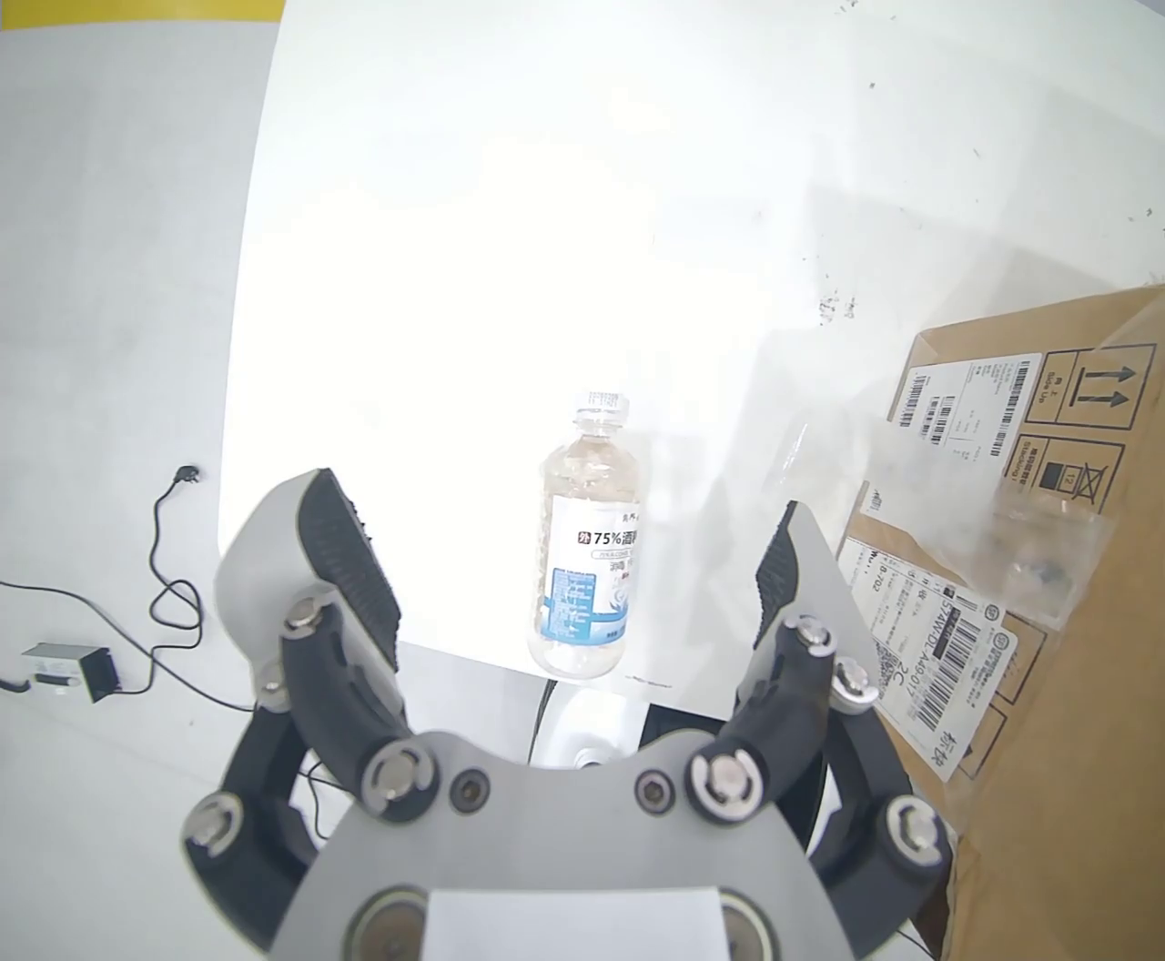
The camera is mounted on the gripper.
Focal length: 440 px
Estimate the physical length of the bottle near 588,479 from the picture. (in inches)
7.2 in.
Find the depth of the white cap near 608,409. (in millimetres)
261 mm.
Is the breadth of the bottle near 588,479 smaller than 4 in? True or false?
True.
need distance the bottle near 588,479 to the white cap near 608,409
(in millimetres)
44 mm.
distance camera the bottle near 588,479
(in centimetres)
25.7 cm.
